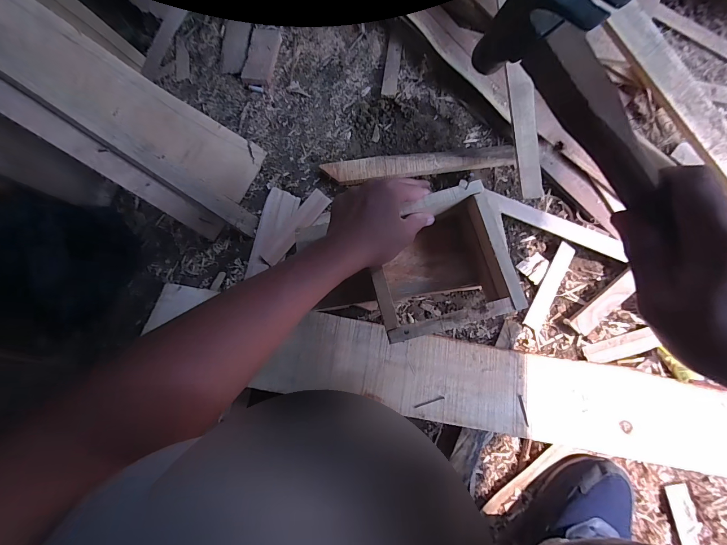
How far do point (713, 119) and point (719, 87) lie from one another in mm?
143

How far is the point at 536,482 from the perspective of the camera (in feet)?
1.568

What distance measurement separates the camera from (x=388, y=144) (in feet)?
1.916

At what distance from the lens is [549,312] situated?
0.528 m

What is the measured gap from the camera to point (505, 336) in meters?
0.512

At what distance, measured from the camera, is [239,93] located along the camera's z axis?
614 millimetres

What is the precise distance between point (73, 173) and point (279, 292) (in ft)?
1.531

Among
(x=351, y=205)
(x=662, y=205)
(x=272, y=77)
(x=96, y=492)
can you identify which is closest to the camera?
(x=96, y=492)

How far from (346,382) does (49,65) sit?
0.501 m

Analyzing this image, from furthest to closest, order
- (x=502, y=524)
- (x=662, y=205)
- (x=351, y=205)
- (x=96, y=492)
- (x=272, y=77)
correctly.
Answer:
(x=272, y=77) > (x=502, y=524) > (x=351, y=205) > (x=662, y=205) > (x=96, y=492)

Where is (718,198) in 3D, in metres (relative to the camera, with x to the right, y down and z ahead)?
(0.188, -0.039, 0.176)

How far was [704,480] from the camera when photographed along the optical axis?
0.467 m

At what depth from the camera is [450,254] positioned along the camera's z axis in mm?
433

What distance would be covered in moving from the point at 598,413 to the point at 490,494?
0.630 ft

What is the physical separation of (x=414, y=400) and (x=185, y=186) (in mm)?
444

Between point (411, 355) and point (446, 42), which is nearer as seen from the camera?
point (411, 355)

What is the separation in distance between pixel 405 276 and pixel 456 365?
17.1 centimetres

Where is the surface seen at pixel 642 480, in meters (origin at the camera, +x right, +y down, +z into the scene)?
(0.396, 0.295, 0.473)

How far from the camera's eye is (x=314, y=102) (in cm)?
60.4

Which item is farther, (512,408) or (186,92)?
(186,92)

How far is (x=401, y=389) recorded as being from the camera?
0.486m

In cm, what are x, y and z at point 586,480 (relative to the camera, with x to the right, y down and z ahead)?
(29.6, 27.8, 44.3)
